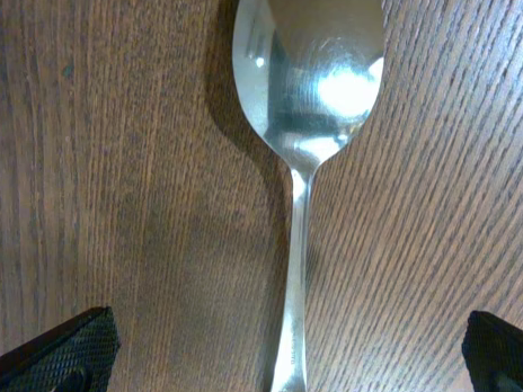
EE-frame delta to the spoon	0.5 cm to the right, 7.0 cm up, 3.9 cm forward
